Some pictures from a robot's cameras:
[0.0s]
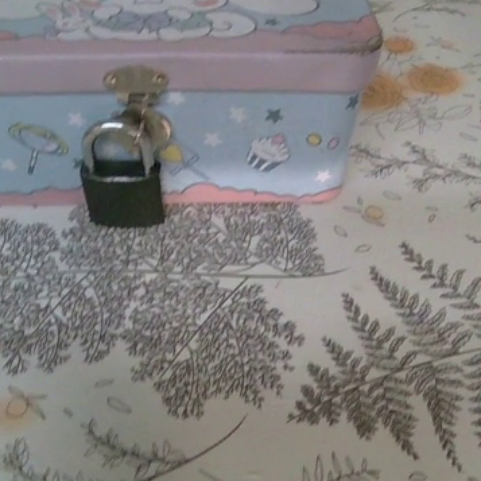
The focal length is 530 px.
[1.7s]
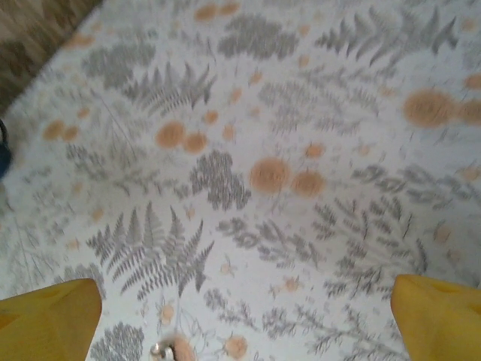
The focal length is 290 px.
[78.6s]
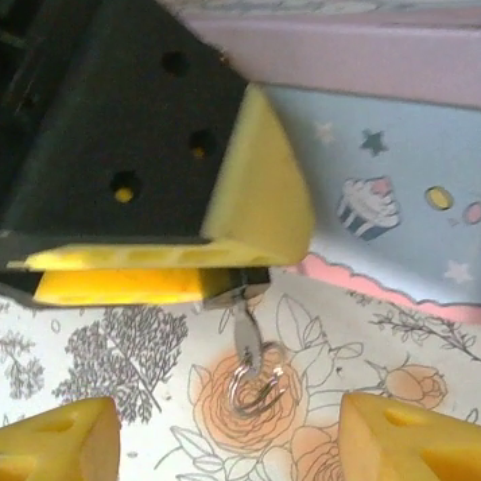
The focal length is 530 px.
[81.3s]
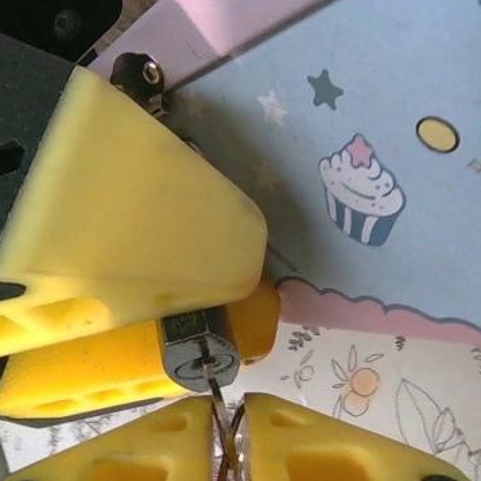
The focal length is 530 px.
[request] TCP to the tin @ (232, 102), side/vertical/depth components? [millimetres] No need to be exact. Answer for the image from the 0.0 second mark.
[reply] Shift 4 mm right, 30 mm up and 123 mm forward.
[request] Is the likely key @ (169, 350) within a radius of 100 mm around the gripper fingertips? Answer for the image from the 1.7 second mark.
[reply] No.
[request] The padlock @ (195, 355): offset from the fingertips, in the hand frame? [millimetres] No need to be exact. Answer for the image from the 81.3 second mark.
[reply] Should be 6 mm left, 15 mm up and 1 mm forward.
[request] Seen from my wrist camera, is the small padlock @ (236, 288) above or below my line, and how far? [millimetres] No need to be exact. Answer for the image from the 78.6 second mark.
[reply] That's 4 mm up, gripper frame.
